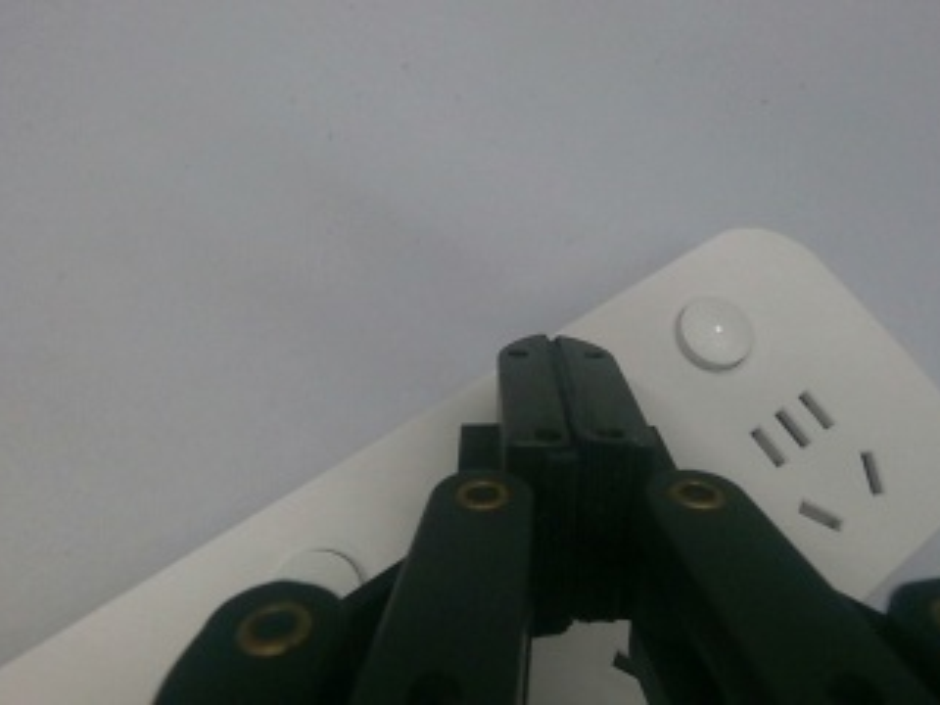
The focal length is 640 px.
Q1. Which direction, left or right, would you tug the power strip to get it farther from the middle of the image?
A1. Right

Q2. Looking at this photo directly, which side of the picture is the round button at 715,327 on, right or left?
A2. Right

